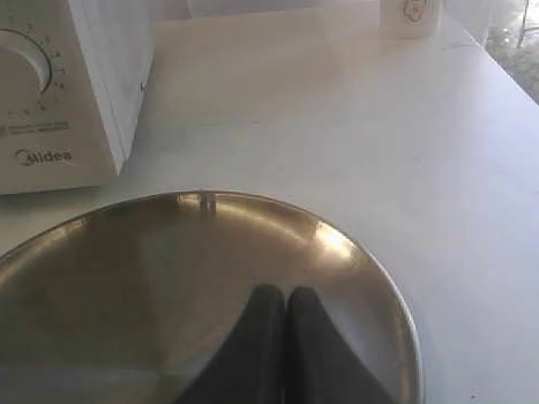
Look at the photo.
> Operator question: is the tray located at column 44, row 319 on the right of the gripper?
no
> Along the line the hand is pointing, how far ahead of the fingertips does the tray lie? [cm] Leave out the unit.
16.5
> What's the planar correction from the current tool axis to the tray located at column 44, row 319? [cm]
left 12.7, down 10.7
